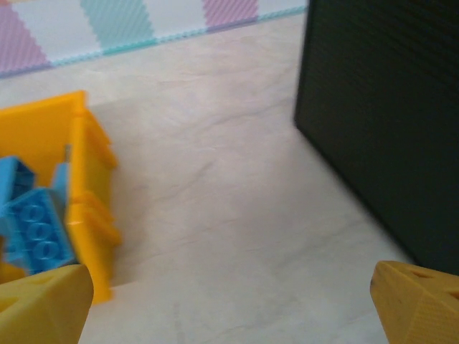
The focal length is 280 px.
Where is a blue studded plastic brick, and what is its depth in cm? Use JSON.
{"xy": [39, 233], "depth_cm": 21.2}
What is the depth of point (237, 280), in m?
0.228
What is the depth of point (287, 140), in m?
0.305
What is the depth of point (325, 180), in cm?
27.3
